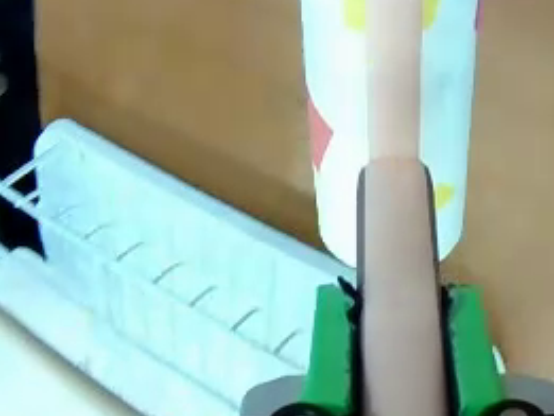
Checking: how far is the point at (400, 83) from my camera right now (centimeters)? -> 15.2 cm
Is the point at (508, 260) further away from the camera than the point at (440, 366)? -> yes
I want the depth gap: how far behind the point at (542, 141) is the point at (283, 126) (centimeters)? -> 8.0 cm
